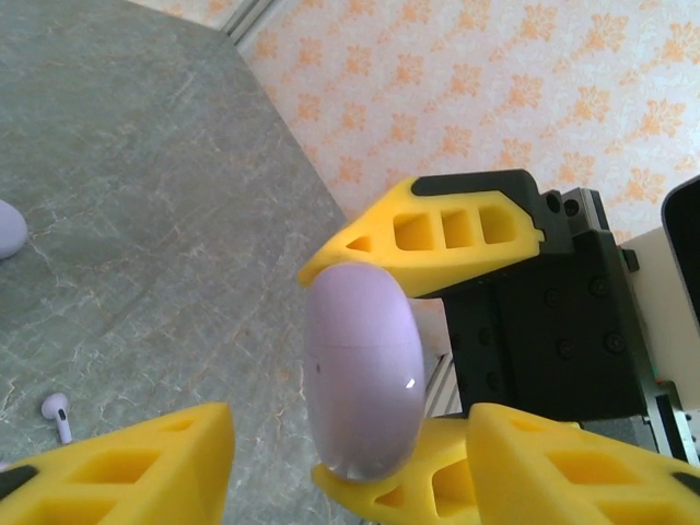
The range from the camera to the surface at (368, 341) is 86 millimeters.
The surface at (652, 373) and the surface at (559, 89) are 632 millimeters apart.
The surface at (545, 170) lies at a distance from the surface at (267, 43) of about 545 millimeters.
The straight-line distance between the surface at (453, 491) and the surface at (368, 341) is 48 millimeters.
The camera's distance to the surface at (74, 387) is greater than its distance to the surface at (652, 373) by 184 millimeters.
